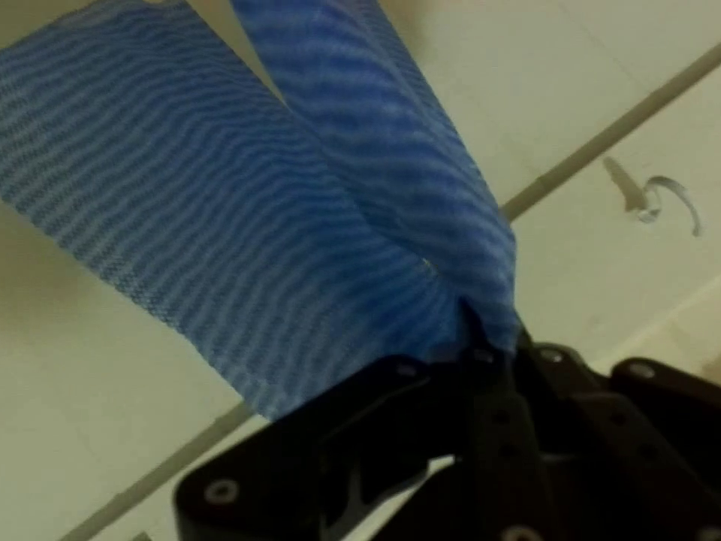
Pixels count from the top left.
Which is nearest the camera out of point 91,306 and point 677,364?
point 677,364
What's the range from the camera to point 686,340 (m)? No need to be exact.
0.30 meters
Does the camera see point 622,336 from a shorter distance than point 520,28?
yep
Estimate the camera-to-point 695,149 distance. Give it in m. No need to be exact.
0.29 meters
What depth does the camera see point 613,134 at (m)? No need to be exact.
0.32 meters
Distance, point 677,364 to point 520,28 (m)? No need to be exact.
0.22 meters
